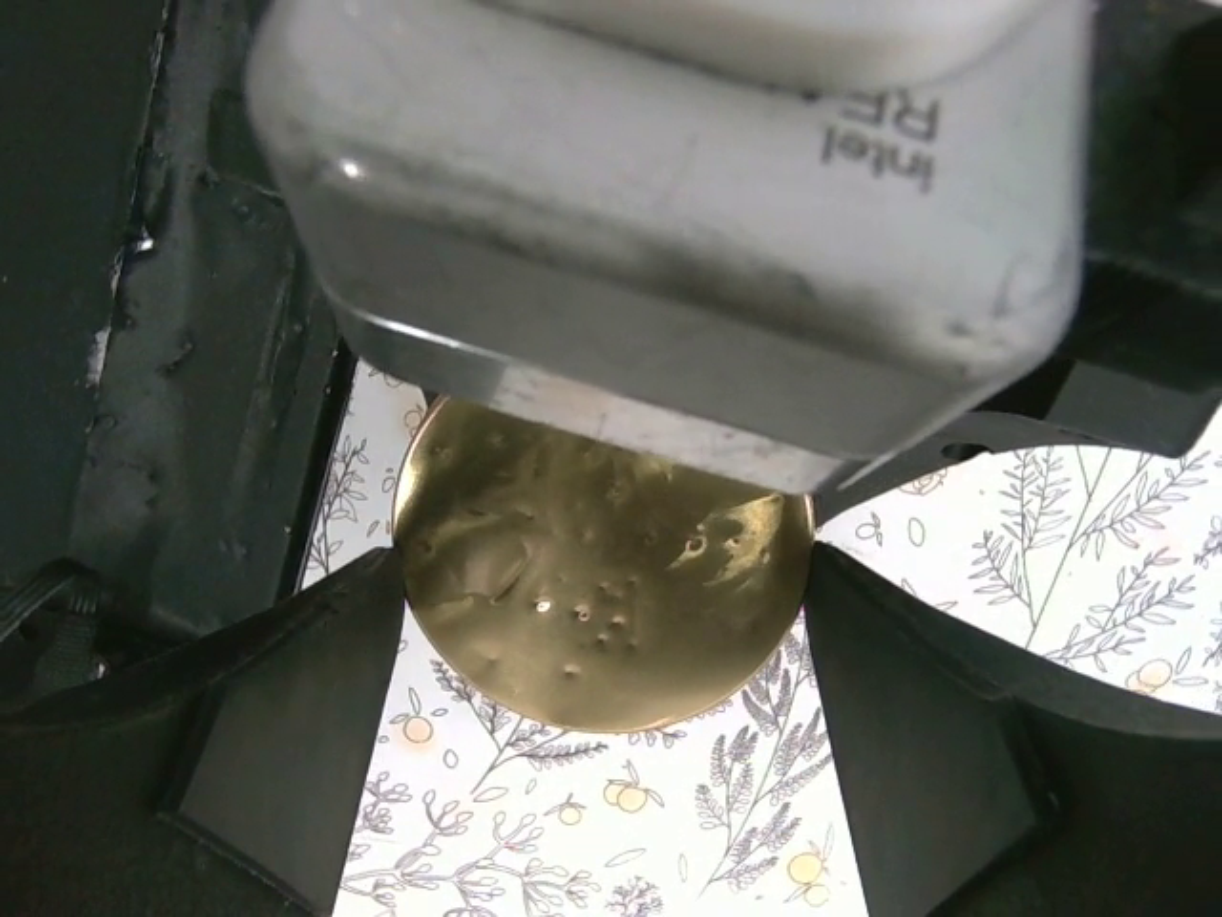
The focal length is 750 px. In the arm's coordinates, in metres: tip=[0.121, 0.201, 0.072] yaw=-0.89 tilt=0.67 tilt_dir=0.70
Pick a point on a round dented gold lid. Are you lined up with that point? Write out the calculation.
Round dented gold lid: pixel (608, 587)
Going straight down, the gripper lands at: (604, 563)
Gap right in the picture ≈ 0.000 m
Gap up in the picture ≈ -0.004 m
Picture right, in the arm's axes = (cos(yaw), sin(yaw)) = (cos(-0.89), sin(-0.89)) = (0.629, -0.777)
Picture up, in the arm's axes = (-sin(yaw), cos(yaw)) = (0.777, 0.629)
Move = gap right × picture right + gap up × picture up = 0.000 × (0.629, -0.777) + (-0.004) × (0.777, 0.629) = (-0.003, -0.003) m
Goal = tip + move = (0.121, 0.201) + (-0.003, -0.003) = (0.118, 0.198) m
Length of the move = √((-0.003)² + (-0.003)²) = 0.004 m
Lined up (within 0.02 m)? 0.004 < 0.02, so yes
